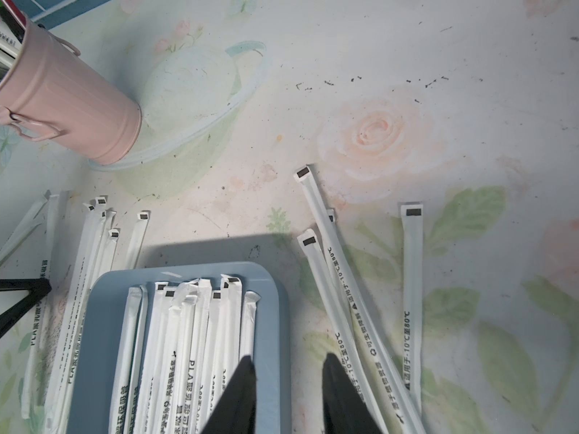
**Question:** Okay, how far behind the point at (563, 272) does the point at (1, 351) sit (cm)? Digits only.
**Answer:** 14.0

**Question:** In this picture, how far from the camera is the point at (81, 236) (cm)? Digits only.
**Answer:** 30.2

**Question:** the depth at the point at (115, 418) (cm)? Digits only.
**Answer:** 21.0

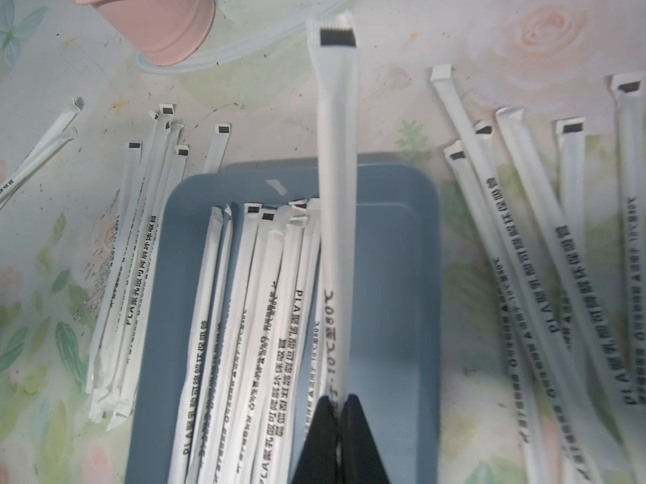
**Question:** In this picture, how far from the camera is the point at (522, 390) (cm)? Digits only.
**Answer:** 15.3

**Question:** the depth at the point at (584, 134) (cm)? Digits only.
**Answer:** 17.0

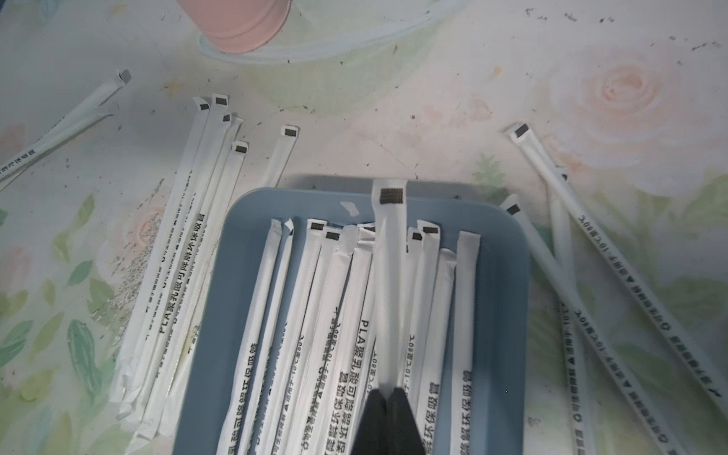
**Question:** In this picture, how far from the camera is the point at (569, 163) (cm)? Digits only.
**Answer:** 19.5

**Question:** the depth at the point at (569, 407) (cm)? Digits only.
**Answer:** 16.1

